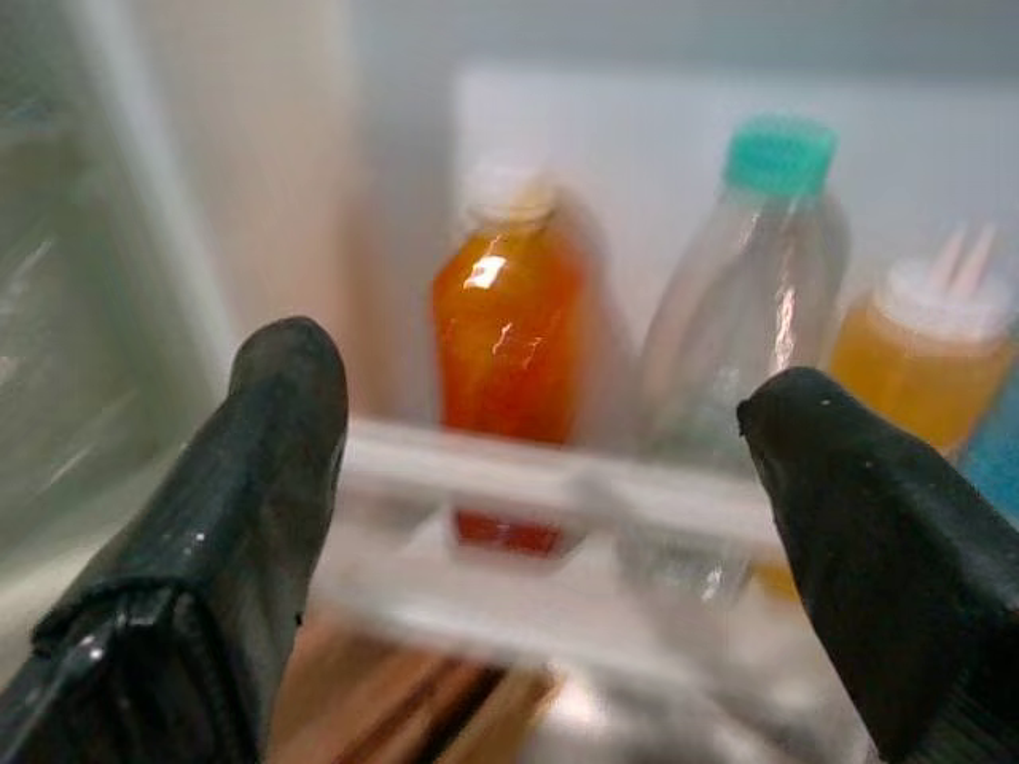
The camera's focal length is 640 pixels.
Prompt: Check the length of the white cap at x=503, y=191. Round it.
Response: about 3 cm

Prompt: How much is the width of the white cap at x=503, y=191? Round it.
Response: about 2 cm

